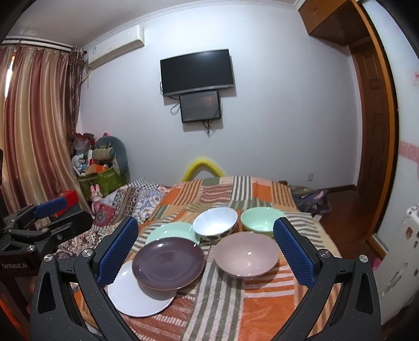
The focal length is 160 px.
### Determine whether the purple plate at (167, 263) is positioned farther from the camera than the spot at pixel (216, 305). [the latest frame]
Yes.

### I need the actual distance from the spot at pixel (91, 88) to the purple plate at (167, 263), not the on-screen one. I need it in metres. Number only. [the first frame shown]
2.38

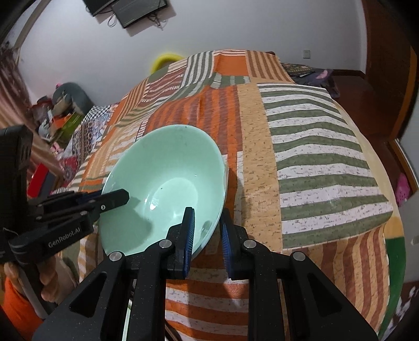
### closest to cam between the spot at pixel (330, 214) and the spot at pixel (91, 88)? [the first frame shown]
spot at pixel (330, 214)

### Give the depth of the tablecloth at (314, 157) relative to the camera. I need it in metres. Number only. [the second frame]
0.13

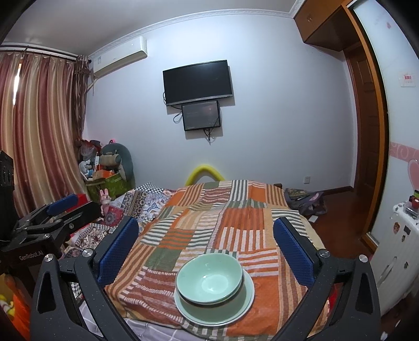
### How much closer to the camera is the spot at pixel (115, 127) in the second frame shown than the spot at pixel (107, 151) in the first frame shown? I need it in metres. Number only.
1.20

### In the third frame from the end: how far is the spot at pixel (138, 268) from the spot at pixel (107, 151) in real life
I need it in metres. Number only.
1.67

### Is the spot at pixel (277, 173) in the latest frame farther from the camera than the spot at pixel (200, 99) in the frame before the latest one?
Yes.

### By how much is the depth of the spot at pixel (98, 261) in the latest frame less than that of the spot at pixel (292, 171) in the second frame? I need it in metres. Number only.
0.07

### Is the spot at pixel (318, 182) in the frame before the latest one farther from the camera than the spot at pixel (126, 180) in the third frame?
No.

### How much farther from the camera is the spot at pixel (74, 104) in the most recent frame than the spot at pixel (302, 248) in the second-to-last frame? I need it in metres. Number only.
1.42

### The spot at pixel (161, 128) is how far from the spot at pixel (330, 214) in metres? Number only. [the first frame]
2.07

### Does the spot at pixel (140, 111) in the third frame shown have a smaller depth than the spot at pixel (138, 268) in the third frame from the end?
No.

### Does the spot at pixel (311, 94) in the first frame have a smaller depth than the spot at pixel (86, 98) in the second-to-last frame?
No.

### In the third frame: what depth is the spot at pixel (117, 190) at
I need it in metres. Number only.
1.70

